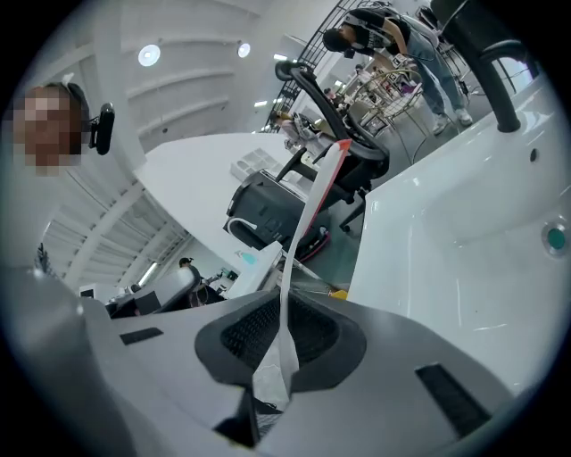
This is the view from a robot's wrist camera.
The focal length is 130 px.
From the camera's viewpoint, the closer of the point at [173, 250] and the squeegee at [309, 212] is the squeegee at [309, 212].
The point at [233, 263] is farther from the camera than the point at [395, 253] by 121 cm.
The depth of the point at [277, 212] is 125 cm.
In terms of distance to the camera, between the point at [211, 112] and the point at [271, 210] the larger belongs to the point at [211, 112].
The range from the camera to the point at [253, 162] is 257 cm.
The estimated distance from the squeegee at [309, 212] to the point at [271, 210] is 115 cm.
